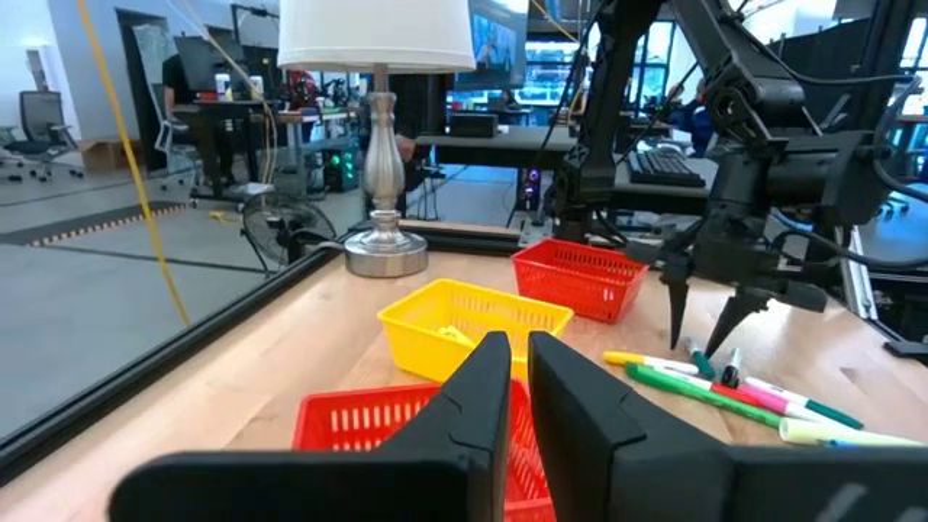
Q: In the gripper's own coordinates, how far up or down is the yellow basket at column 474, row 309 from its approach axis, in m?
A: down by 0.161 m
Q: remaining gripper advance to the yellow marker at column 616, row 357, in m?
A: roughly 0.315 m
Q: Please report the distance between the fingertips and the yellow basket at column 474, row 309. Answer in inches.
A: roughly 15.6 in
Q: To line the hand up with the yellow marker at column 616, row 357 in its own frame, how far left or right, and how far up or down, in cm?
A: right by 13.8 cm; down by 19.1 cm
